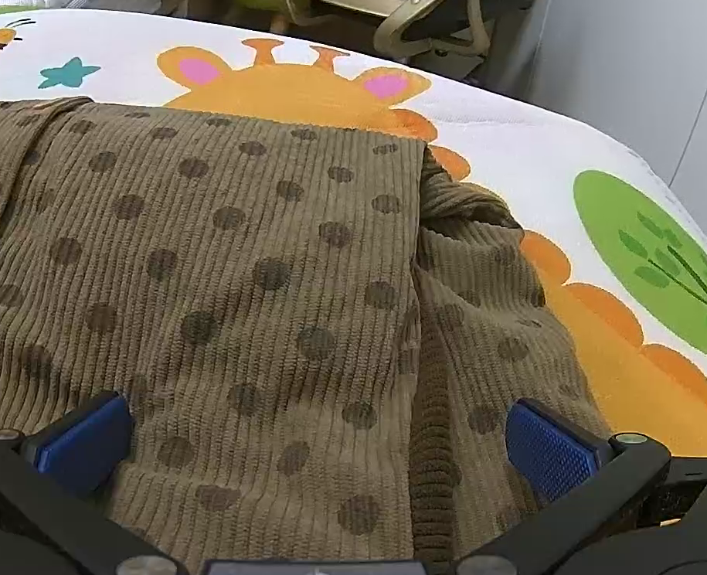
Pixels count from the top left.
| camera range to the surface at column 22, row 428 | 13.1cm |
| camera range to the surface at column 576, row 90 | 117.0cm |
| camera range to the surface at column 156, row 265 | 15.6cm |
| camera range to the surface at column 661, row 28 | 81.9cm |
